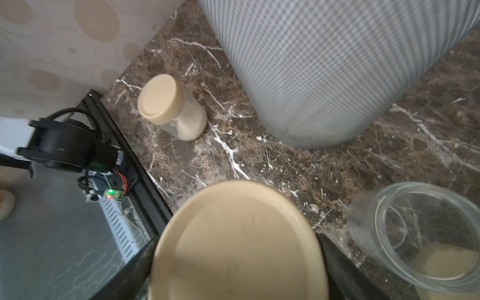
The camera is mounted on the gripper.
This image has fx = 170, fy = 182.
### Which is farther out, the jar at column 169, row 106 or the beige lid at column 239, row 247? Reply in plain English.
Farther: the jar

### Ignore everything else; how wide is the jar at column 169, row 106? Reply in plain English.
It's about 3.1 in across.

